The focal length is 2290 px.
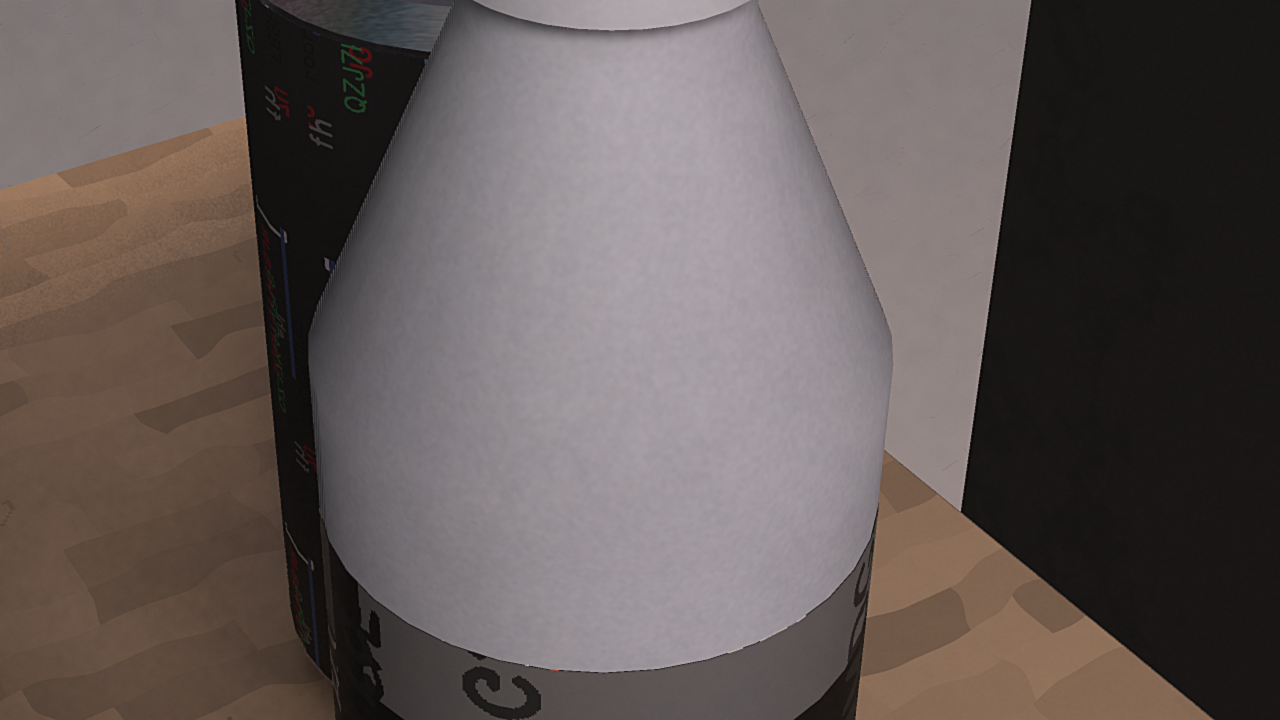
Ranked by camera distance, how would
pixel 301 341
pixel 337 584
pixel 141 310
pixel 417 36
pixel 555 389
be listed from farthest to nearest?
pixel 141 310
pixel 301 341
pixel 417 36
pixel 337 584
pixel 555 389

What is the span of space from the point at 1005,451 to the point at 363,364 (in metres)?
0.534

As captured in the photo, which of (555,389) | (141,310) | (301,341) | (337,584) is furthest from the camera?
(141,310)

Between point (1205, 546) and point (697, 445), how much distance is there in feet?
1.592

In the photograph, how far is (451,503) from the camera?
0.649 feet

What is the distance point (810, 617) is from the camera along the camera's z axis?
213mm

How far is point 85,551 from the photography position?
14.76 inches

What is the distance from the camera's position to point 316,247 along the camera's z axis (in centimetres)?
29.5

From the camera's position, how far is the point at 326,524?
219 mm

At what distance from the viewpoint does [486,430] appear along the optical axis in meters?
0.195

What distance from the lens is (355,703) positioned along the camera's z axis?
22.6 centimetres

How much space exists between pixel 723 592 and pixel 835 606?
0.018 m

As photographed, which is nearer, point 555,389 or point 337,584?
point 555,389

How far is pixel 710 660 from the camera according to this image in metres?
0.207

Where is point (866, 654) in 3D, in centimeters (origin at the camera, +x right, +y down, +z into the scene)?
(3.6, 4.6, 35.9)

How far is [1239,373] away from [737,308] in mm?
450

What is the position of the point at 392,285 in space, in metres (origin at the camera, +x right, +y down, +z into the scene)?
(-0.022, -0.006, 0.199)

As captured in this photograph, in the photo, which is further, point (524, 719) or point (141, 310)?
point (141, 310)

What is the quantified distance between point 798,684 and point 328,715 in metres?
0.145

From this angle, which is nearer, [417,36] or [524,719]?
[524,719]

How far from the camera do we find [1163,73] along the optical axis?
1.982 feet

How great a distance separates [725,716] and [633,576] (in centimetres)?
2.2

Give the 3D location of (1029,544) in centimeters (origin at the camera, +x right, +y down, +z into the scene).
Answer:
(12.3, 5.8, 72.3)
